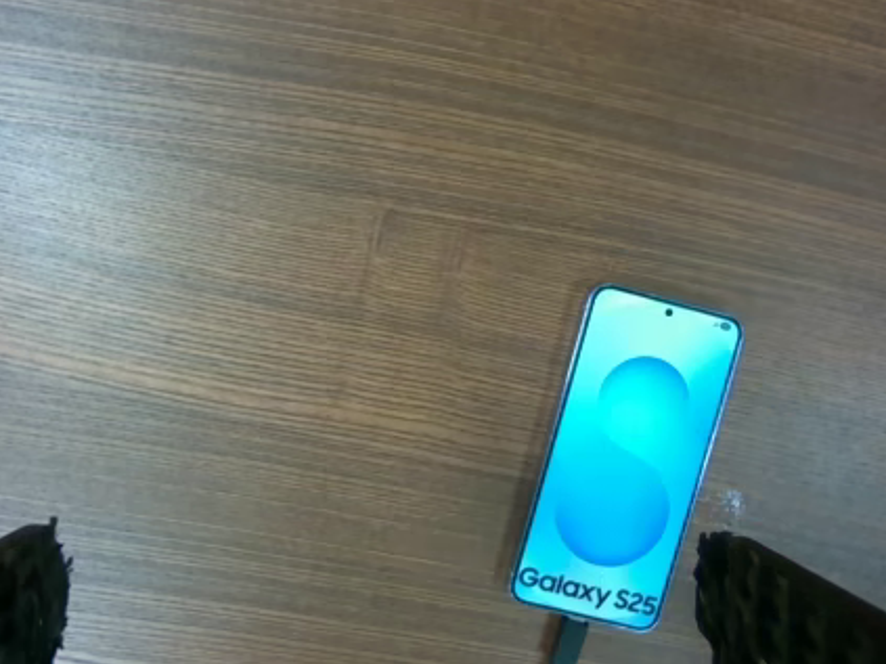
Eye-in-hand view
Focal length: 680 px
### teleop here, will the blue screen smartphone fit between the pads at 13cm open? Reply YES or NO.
YES

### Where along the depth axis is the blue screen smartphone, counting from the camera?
about 29.7cm

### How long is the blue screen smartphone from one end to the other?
about 14.6cm

